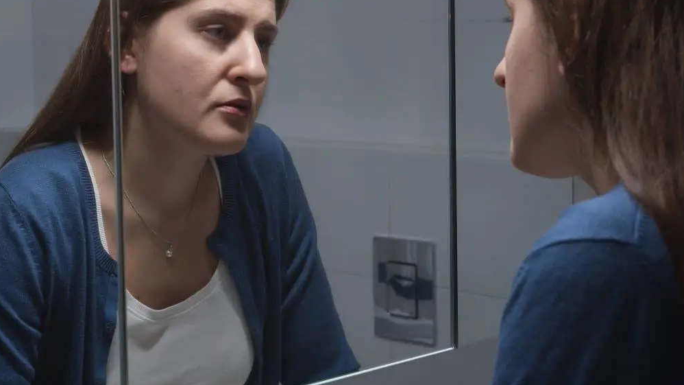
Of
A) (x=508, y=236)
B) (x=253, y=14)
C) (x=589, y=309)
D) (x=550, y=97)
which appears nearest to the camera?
(x=589, y=309)

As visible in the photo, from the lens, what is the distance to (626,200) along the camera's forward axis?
925 millimetres

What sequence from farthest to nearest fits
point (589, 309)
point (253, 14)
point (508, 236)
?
point (508, 236) > point (253, 14) > point (589, 309)

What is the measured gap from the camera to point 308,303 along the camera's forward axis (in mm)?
1511

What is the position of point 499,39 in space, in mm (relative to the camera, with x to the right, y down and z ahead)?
(256, -249, 1730)

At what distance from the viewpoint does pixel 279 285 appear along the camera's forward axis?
4.81 feet

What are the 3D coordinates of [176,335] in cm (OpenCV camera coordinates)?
(-21, 18, 132)

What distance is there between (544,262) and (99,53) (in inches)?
23.2

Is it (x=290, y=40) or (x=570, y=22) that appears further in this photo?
(x=290, y=40)

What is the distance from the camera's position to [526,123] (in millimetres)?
1148

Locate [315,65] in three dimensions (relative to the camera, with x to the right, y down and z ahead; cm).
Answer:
(-4, -18, 147)

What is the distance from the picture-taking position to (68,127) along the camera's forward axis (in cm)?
121

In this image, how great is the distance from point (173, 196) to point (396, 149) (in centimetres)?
41

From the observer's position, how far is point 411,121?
1.63m

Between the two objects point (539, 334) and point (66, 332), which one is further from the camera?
point (66, 332)

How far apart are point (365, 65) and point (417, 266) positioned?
13.0 inches

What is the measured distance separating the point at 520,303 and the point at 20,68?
0.60 metres

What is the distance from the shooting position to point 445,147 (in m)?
1.70

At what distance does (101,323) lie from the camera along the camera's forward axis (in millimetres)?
1252

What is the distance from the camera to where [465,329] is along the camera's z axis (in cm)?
175

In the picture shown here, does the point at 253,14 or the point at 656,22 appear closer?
the point at 656,22

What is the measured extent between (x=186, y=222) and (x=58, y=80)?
0.26 meters

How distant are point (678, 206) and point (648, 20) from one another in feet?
0.60
